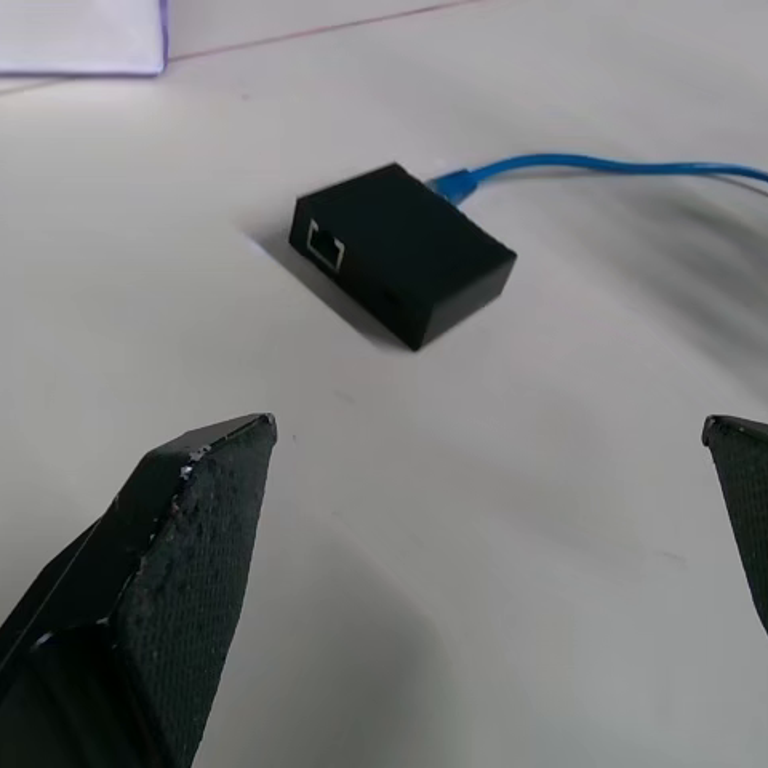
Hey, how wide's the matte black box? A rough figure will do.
~2 inches
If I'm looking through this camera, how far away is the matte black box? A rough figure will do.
~7 inches
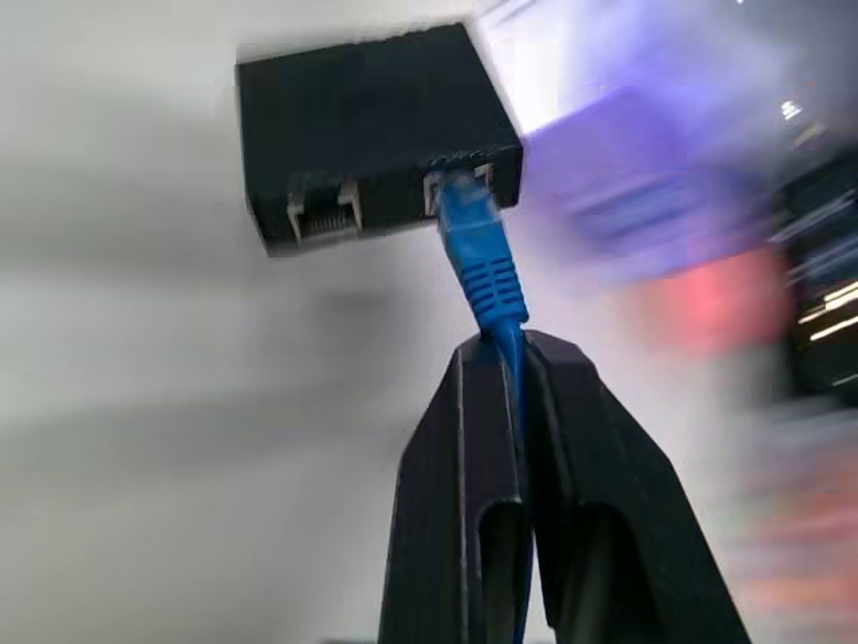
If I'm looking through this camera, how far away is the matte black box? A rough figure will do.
~4 inches
